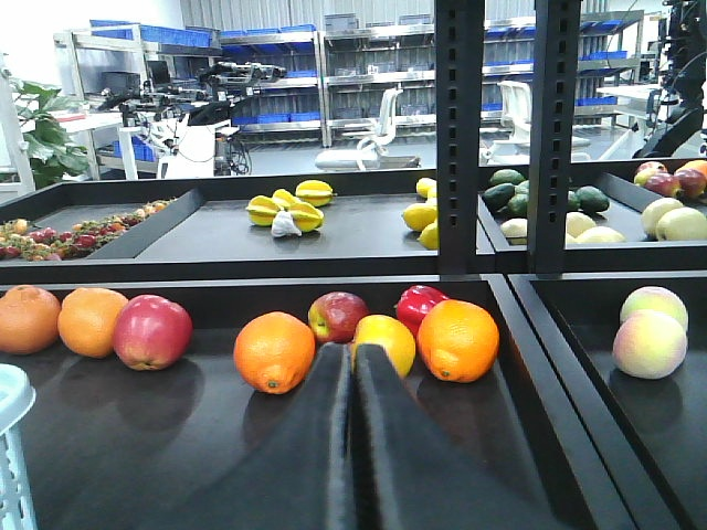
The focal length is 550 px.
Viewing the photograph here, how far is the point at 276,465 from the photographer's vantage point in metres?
0.073

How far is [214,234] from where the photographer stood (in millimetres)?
1270

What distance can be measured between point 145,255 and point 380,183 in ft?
2.188

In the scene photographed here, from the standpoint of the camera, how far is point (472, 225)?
0.786 meters

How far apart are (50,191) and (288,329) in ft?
3.958

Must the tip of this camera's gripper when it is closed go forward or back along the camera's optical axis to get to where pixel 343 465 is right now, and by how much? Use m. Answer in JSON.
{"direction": "back", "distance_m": 0.043}

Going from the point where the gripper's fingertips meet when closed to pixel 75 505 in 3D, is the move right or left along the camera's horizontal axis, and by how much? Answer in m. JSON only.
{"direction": "left", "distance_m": 0.249}

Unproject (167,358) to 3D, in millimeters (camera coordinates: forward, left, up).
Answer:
(689, 235, -142)

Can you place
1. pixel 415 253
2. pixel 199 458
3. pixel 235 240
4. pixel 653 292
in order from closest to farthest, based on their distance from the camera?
pixel 199 458
pixel 653 292
pixel 415 253
pixel 235 240

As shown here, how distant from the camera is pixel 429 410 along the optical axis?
1.964 ft

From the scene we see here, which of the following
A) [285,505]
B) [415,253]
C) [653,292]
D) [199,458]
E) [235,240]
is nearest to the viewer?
[285,505]

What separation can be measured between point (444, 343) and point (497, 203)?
0.746m

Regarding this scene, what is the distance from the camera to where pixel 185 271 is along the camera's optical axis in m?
0.905

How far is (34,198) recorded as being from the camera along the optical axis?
4.875 feet

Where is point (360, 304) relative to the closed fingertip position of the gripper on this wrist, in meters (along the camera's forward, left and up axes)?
(0.612, -0.007, -0.050)

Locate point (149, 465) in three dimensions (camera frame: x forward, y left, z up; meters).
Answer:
(0.539, 0.200, -0.216)

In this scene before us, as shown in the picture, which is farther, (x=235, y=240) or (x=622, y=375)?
(x=235, y=240)

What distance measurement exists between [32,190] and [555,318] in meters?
1.478

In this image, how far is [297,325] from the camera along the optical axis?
2.127 feet

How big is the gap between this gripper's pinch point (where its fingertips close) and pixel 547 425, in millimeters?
415

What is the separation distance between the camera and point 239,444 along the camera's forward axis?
0.562 meters

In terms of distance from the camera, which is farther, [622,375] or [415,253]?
[415,253]

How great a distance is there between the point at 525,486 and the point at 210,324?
501 millimetres

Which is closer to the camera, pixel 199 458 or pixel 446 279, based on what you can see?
pixel 199 458

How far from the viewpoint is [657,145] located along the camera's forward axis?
2.286 meters

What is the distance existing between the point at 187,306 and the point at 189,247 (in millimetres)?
406

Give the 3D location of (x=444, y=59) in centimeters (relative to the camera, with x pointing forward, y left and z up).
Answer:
(71.1, -11.4, 23.9)
